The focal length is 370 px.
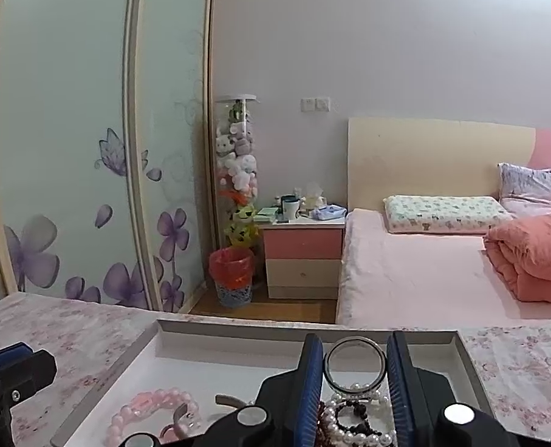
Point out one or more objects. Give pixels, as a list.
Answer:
- silver bangle (354, 364)

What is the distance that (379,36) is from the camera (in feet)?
6.628

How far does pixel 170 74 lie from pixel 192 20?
0.449m

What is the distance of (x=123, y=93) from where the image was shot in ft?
4.853

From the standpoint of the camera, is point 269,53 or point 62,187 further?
point 269,53

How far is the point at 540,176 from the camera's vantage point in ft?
5.944

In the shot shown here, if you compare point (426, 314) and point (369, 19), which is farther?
point (369, 19)

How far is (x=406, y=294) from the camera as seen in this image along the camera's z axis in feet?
3.758

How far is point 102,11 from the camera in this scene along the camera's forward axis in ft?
4.038

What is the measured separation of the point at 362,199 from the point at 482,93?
1017 millimetres

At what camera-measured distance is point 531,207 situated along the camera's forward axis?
1731 mm

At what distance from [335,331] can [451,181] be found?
1978 mm

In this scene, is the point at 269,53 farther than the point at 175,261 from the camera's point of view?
Yes

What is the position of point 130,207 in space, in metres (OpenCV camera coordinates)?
(-0.655, -0.077, 1.593)

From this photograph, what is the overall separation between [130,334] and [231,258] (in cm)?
171.8

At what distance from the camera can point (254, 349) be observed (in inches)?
14.66

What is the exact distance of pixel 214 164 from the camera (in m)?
2.360

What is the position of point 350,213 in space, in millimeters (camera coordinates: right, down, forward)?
(430, -57, 2125)
